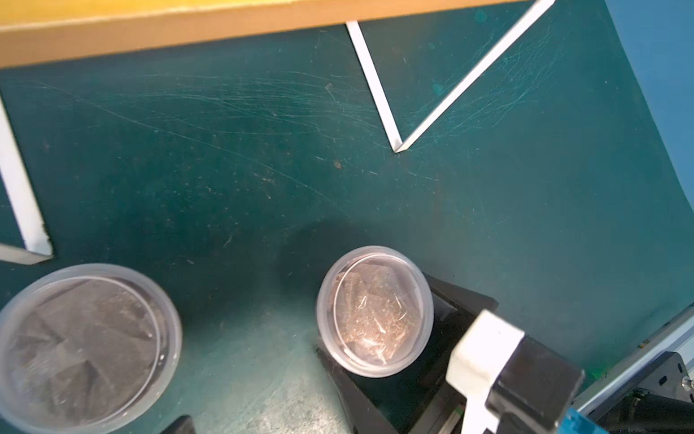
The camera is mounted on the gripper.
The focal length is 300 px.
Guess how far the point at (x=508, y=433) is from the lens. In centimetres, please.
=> 8.0cm.
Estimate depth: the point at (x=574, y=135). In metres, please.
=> 0.370m.
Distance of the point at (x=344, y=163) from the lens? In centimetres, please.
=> 27.1cm.
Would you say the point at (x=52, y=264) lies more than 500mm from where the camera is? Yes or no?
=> No.
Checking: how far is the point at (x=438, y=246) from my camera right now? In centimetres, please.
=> 28.2cm.
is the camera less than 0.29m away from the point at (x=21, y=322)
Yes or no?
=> Yes.
